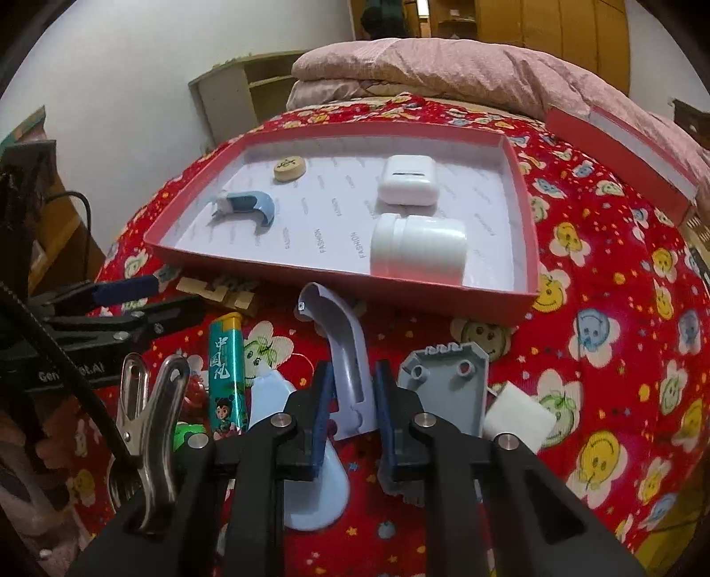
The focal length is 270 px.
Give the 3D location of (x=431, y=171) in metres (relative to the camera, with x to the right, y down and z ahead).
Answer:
(0.054, -0.090, 0.175)

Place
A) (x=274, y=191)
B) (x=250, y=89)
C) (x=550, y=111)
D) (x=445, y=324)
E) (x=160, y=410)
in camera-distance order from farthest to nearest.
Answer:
(x=250, y=89)
(x=550, y=111)
(x=274, y=191)
(x=445, y=324)
(x=160, y=410)

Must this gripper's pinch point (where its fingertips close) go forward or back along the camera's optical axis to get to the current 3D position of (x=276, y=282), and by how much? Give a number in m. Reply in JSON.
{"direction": "forward", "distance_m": 0.028}

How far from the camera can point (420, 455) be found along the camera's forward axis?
0.067 m

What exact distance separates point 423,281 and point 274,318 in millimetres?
89

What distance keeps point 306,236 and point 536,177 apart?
215 millimetres

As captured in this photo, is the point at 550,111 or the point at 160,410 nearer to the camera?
the point at 160,410

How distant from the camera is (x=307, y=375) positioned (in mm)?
134

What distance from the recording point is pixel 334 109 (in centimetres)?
45.6

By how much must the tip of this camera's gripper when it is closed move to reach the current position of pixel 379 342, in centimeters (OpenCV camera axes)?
(1.1, -1.4, 0.9)

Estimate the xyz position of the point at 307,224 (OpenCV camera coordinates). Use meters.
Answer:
(-0.035, -0.053, 0.191)

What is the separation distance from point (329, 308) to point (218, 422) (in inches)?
3.21

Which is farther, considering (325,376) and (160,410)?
(325,376)

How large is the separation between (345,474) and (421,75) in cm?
80.1

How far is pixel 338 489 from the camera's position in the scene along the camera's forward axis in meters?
0.095

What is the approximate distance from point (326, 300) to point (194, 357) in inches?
3.88

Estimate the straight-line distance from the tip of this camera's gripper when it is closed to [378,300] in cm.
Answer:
3.9

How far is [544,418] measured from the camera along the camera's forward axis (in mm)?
81

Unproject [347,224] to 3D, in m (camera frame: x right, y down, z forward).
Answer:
(-0.005, -0.051, 0.184)

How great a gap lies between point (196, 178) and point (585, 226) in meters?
0.349

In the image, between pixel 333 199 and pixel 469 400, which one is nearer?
pixel 469 400

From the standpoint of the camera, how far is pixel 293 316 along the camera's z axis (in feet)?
0.503

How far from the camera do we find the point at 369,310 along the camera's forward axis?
0.488 ft

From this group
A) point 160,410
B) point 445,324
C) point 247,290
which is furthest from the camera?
point 247,290

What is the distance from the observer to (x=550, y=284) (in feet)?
0.452

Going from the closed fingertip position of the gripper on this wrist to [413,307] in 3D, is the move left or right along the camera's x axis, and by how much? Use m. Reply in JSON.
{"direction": "right", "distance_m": 0.029}

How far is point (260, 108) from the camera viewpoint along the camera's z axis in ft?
3.789
